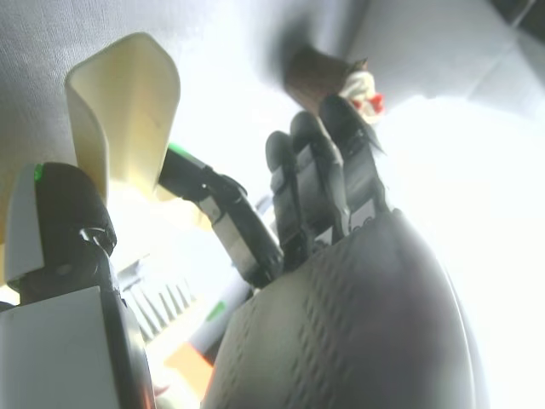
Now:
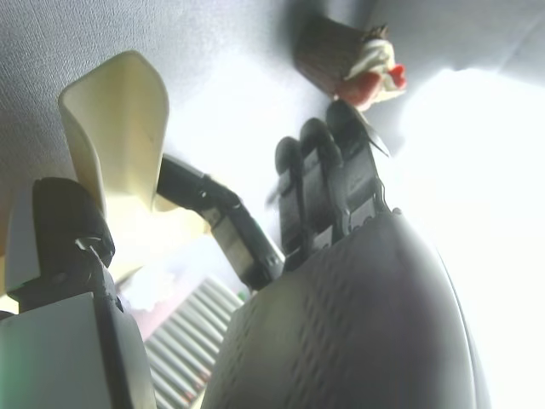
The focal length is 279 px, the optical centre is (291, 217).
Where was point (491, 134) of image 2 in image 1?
[459, 155]
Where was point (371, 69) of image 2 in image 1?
[354, 97]
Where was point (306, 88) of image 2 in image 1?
[296, 109]
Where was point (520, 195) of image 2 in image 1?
[484, 210]
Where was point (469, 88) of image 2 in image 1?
[439, 114]
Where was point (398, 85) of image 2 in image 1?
[377, 111]
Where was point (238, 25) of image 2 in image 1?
[237, 54]
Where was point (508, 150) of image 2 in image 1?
[473, 169]
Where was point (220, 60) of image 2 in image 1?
[219, 84]
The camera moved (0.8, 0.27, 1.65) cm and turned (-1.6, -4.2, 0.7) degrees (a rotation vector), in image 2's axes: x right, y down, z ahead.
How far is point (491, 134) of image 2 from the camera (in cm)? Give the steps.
In image 1: (459, 155)
Lens distortion: small
With the camera's turn undone = (459, 155) rotated by (1.6, 4.2, -0.7) degrees = (489, 141)
Shift in y = 141 - 134 = 7 px, too small to triangulate
Estimated depth ≈ 26.3 cm
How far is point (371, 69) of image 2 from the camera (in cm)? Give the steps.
In image 1: (354, 97)
Lens distortion: small
With the camera's turn undone = (354, 97) rotated by (1.6, 4.2, -0.7) degrees = (375, 84)
Shift in y = 84 - 69 = 15 px
Pixels from centre = 84 - 217 = -133 px
Depth = (focal length * move down - pixels from centre * move ahead) / shift = (279 * 0.27 - (-133) * 1.65) / 15 = (75.33 - (-219.45)) / 15 = 294.78 / 15 = 19.7 cm
